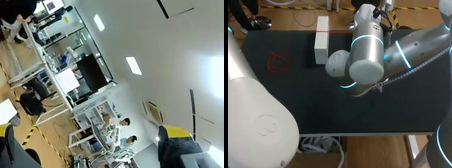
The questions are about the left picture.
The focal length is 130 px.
[INFO] larger camera distance point [66, 93] or point [60, 120]: Point [60, 120]
[INFO] point [107, 111] depth (from camera): 4.92 m
[INFO] measured depth of point [46, 100]: 3.05 m
[INFO] 3D dist point [60, 120] to point [181, 91]: 3.06 m
[INFO] point [162, 76] rearward offset from point [181, 91]: 0.43 m
[INFO] point [25, 107] depth (from camera): 1.26 m
